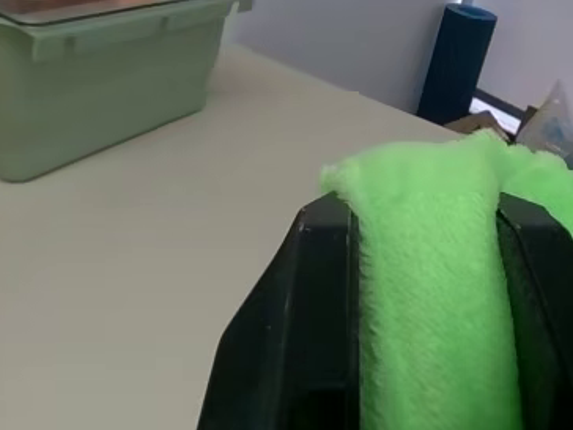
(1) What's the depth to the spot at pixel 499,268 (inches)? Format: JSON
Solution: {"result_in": 3.2}
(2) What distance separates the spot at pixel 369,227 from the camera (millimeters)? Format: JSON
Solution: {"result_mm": 88}
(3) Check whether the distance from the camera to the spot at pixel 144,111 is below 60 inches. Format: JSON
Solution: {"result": true}
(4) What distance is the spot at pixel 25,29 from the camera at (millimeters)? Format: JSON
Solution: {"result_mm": 438}
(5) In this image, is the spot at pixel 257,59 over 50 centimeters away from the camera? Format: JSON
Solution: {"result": true}
